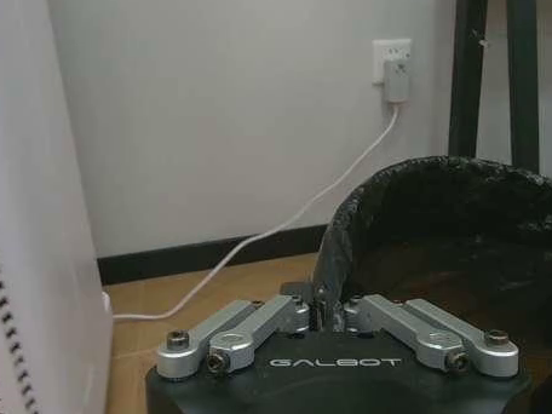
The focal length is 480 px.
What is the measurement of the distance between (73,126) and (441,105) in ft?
2.417

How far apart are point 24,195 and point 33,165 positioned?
1.42 inches

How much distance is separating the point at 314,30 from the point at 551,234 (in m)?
0.717

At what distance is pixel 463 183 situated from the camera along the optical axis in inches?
10.46

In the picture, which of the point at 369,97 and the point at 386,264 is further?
the point at 369,97

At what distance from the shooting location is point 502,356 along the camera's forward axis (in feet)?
0.417

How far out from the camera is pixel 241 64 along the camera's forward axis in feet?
2.895

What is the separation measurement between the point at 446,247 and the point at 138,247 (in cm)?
78.4

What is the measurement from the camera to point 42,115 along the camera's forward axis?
0.466 metres

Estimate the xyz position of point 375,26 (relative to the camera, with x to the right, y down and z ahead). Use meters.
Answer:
(0.197, -0.356, 0.910)

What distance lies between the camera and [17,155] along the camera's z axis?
14.81 inches

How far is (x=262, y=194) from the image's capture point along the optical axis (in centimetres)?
98.3

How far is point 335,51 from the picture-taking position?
91.1 centimetres

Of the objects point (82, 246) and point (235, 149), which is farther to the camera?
point (235, 149)

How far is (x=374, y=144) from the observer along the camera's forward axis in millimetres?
996

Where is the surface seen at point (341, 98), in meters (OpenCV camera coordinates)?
(0.134, -0.218, 0.948)
